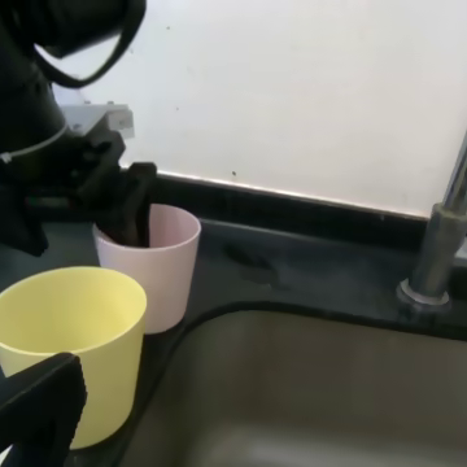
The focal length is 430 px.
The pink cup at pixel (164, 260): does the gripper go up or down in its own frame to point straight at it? Down.
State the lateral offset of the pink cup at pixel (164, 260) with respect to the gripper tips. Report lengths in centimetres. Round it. 9 cm to the left.
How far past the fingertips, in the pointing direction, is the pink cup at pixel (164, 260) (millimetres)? 182 mm.
